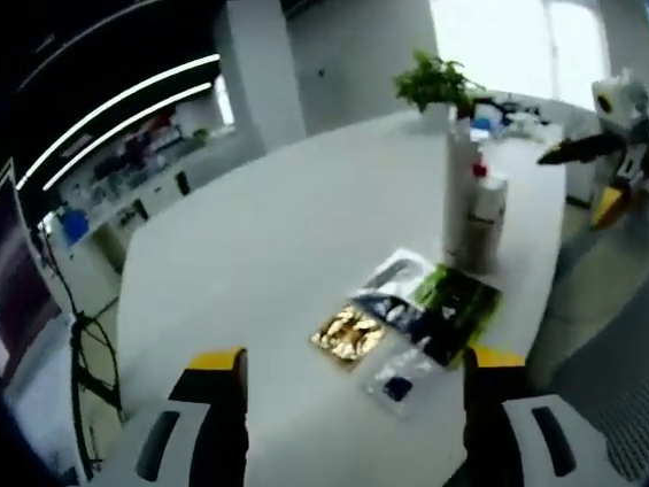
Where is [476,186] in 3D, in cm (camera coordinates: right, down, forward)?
(15.9, -6.1, 21.7)

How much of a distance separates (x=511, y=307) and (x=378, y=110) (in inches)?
108.70

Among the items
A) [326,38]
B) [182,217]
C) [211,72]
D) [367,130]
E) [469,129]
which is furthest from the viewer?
[211,72]

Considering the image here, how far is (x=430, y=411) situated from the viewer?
0.525 feet

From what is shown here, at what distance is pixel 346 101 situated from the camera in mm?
2649

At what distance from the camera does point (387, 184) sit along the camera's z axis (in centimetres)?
53.4

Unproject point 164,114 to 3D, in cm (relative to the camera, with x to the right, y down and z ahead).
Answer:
(-334.7, -261.7, 369.6)

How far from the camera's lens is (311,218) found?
48.0 centimetres

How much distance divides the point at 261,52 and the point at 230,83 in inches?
19.96

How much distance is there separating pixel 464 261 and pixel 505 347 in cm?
12.2

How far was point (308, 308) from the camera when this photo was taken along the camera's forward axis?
29.8 cm

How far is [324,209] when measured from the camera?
499mm

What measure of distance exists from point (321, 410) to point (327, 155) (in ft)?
2.653

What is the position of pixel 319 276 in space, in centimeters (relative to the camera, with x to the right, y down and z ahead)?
(-0.7, 4.6, 34.0)

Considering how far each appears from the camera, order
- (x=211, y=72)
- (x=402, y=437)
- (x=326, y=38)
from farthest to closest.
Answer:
(x=211, y=72) > (x=326, y=38) > (x=402, y=437)

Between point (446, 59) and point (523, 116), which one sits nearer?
point (523, 116)

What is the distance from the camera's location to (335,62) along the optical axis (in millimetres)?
2375

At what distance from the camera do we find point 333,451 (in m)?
0.152

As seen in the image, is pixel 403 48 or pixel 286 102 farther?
pixel 286 102

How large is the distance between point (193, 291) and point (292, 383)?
0.263 meters

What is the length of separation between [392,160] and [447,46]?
6.033 feet

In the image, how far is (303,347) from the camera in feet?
0.829

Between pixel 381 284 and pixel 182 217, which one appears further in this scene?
pixel 182 217
